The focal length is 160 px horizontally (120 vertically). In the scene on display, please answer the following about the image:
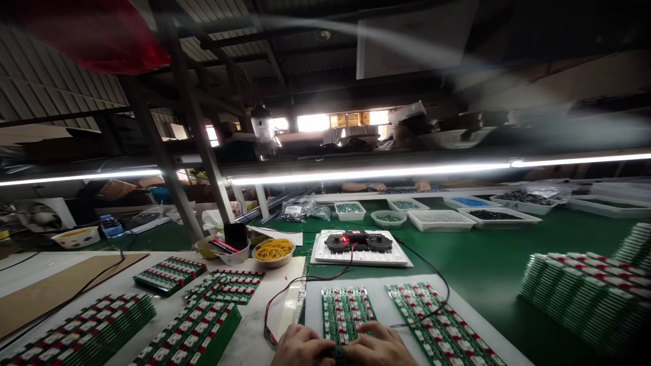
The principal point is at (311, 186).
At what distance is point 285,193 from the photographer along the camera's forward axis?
1138mm

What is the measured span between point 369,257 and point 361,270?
0.06 m

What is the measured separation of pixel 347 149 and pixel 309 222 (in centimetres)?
55.5

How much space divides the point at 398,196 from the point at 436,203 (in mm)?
195

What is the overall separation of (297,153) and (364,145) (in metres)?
0.22

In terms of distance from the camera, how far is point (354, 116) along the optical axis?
751.0 cm

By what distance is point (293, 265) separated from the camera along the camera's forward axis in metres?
0.52

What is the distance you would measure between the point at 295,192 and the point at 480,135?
923 mm

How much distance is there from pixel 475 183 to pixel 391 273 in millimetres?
1464

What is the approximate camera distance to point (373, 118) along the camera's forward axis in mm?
7419

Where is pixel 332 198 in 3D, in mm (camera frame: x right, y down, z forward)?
(157, 119, 1179)

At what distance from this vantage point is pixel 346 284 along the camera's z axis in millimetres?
416

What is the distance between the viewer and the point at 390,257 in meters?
0.50

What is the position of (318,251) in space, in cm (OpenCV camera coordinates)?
(2.5, 30.4, 56.5)

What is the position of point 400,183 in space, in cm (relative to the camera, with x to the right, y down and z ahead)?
(78.8, -2.8, 140.9)

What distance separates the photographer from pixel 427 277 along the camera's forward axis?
42.1 cm

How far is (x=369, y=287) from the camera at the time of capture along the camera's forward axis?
1.317 feet

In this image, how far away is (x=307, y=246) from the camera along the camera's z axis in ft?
2.04
